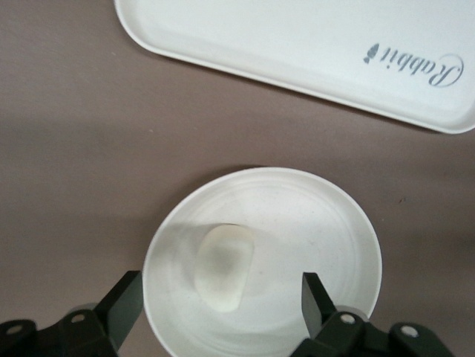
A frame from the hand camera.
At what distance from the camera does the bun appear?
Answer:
23.9 cm.
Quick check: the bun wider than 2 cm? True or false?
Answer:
True.
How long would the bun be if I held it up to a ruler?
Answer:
7.3 cm.
